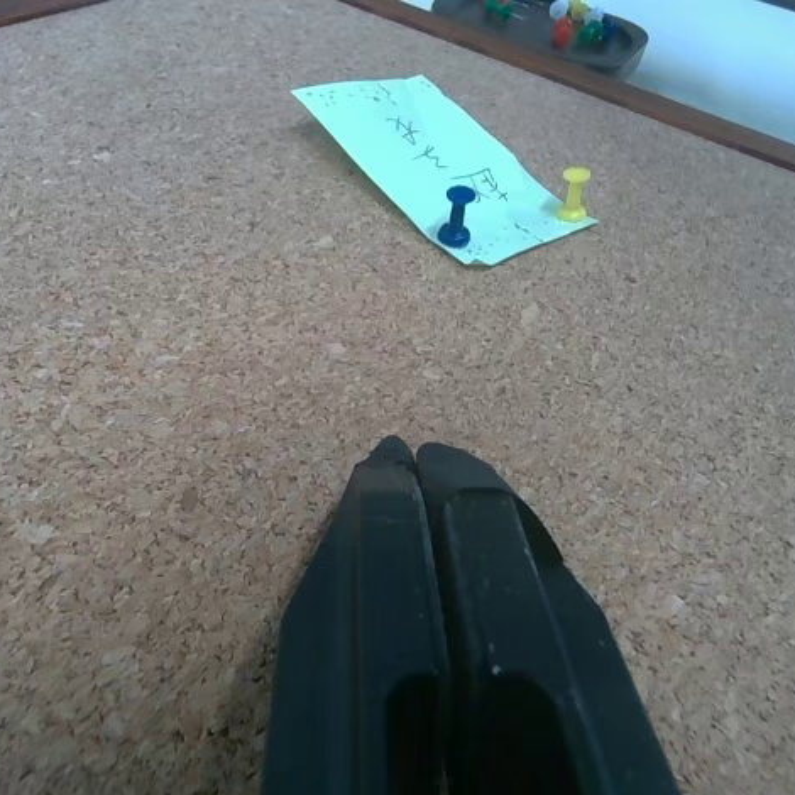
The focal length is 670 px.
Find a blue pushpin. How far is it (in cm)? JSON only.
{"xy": [459, 217], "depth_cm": 15.4}
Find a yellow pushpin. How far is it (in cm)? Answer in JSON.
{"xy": [577, 191], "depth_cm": 17.4}
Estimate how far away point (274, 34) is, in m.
0.235
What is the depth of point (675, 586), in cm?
10.5
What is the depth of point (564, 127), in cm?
22.0
